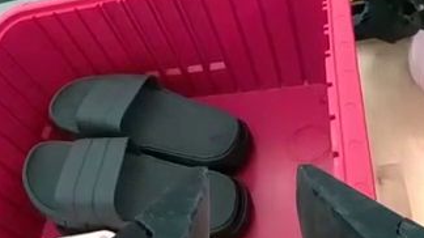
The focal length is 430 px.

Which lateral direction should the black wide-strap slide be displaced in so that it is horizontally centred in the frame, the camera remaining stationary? right
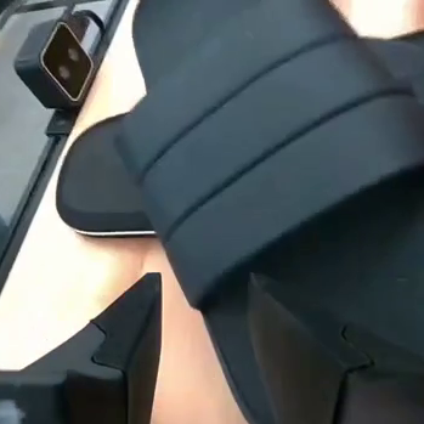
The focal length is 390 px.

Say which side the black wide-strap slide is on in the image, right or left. right
